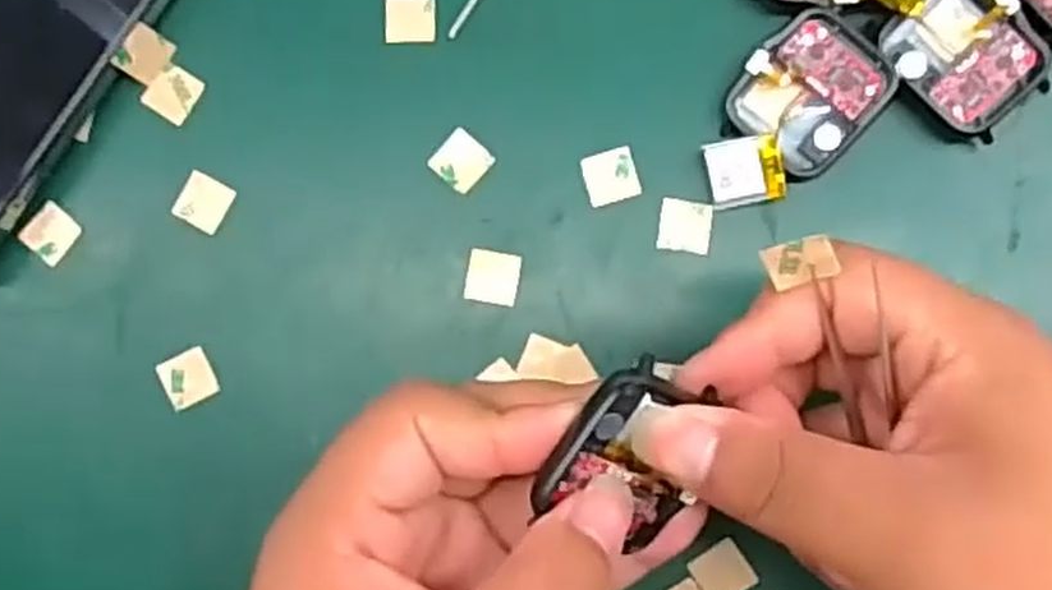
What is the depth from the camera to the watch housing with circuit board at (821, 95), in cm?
30.1
